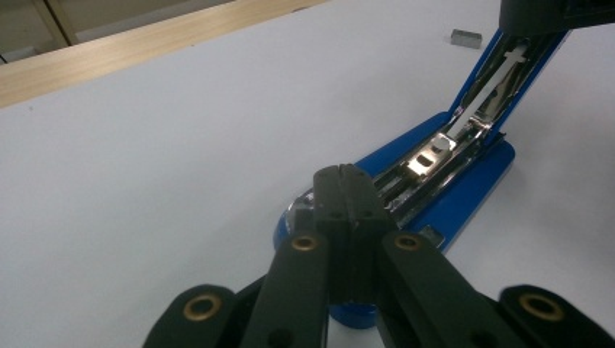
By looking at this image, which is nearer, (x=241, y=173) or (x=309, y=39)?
(x=241, y=173)

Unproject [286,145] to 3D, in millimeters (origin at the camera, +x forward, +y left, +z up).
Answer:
(175, 12, 16)

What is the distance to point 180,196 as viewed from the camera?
14.9cm

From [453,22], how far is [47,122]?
0.328m

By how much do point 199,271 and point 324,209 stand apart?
7.0 centimetres

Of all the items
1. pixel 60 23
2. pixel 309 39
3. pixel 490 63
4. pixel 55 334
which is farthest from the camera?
pixel 60 23

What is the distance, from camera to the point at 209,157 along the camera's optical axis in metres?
0.166

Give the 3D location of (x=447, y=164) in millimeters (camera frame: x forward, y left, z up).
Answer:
(135, -60, 4)

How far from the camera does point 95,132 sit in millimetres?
174

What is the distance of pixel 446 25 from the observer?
289 millimetres

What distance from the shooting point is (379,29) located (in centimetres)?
27.6

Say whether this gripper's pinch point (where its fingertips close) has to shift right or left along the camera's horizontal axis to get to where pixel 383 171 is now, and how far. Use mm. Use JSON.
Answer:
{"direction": "right", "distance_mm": 22}

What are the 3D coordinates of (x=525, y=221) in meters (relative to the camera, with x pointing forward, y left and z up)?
(0.151, -0.105, -0.023)

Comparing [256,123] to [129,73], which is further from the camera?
[129,73]

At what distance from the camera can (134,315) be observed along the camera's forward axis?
4.48 inches

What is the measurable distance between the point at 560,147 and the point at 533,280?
0.331 feet

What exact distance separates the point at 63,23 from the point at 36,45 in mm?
109

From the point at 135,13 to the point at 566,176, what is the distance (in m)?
1.439

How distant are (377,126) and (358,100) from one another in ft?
0.088

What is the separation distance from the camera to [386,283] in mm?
69

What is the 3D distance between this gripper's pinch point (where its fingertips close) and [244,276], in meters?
0.050

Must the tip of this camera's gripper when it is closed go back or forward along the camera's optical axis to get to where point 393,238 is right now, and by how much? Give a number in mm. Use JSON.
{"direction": "back", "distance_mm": 41}

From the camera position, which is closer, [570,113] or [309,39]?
[570,113]

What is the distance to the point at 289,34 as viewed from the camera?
0.262 meters

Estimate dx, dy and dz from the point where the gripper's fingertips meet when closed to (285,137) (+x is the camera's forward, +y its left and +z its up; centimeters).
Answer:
(6.6, 2.3, 2.9)

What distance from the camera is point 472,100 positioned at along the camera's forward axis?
14.7cm

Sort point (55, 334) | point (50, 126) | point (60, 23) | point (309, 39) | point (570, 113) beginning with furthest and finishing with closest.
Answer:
point (60, 23)
point (309, 39)
point (570, 113)
point (50, 126)
point (55, 334)
